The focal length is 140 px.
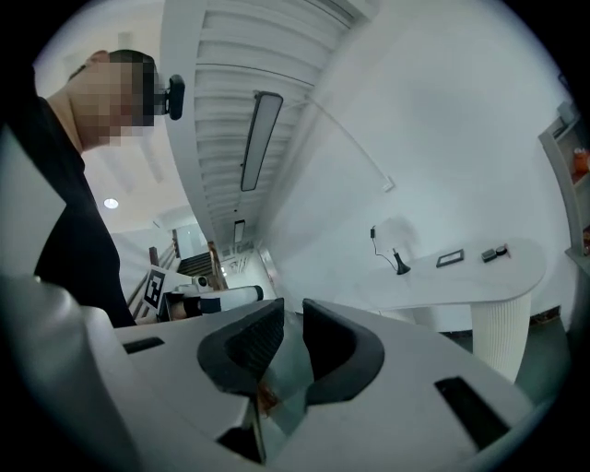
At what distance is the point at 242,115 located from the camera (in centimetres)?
115.5

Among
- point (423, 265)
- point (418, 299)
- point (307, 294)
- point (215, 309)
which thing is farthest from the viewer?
point (307, 294)

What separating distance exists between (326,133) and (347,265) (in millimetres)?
1447

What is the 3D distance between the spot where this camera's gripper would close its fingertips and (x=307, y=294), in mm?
2629

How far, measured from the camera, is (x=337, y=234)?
5.002 feet

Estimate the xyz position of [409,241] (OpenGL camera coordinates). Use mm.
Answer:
(870, -73, -883)

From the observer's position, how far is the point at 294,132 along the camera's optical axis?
5.362 ft

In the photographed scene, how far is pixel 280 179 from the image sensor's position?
7.423 ft

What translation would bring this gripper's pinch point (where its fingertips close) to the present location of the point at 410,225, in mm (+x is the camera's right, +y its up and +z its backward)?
(857, 105, -747)

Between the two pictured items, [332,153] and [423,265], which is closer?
[423,265]

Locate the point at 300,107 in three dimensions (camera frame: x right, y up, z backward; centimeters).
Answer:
(6.7, 152.5, -135.4)

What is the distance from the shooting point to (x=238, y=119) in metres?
1.173

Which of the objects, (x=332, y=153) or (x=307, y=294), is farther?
(x=307, y=294)

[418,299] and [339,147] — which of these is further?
[339,147]

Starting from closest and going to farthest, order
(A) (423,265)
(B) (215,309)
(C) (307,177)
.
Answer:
(B) (215,309), (A) (423,265), (C) (307,177)

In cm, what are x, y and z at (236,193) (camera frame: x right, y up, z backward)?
(-104.3, 69.6, -229.9)

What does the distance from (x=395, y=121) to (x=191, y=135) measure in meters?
1.790

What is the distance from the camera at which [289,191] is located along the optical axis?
2.150 meters

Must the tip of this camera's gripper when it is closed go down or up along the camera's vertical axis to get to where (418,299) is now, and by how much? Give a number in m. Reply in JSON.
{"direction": "down", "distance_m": 0.245}

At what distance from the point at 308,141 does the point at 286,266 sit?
2394 mm

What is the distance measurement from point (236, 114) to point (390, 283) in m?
2.005

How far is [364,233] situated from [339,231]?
31.2 centimetres

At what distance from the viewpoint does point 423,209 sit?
0.751m

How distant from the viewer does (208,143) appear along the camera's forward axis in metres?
1.254

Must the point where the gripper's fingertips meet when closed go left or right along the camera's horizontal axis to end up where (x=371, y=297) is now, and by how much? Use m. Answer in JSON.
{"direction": "right", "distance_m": 0.482}

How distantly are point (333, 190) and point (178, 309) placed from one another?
150.2 cm

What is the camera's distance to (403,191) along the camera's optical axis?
843mm
